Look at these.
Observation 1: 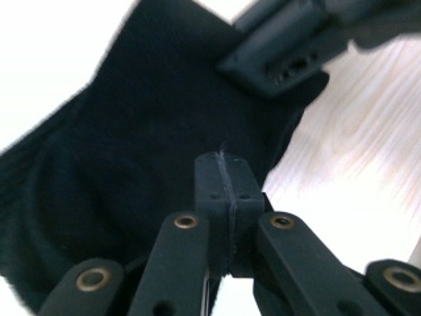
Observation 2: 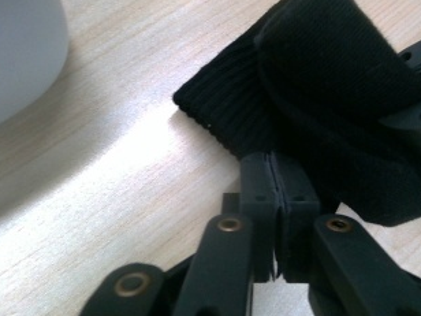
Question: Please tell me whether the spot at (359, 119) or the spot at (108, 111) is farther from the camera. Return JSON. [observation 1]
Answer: {"value": "spot at (359, 119)"}

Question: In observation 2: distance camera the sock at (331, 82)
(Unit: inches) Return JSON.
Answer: {"value_in": 2.9}

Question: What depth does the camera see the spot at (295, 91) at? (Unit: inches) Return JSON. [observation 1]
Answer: {"value_in": 4.9}

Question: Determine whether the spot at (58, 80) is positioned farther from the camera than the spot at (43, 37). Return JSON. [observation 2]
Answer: {"value": true}

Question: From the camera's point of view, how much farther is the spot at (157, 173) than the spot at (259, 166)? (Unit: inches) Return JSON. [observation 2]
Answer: {"value_in": 0.9}

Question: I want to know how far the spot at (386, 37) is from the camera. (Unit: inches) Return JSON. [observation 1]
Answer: {"value_in": 3.0}

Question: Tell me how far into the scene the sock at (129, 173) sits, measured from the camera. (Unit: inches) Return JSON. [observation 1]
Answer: {"value_in": 4.0}

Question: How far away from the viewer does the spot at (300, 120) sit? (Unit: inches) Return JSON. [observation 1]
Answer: {"value_in": 6.1}

